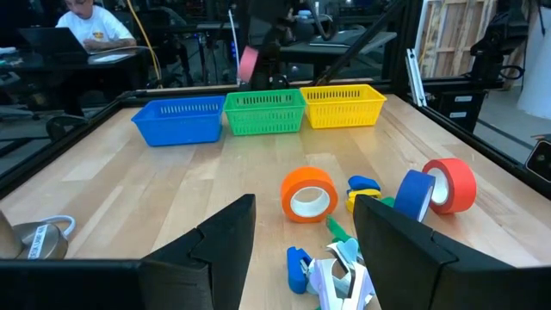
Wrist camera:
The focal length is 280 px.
1. Hooking the red tape roll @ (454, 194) and towing it leftward across the picture would take it which way, away from the centre or toward the centre?
toward the centre
2. Of the right or left border of the picture, which does the red tape roll sit away from?
left
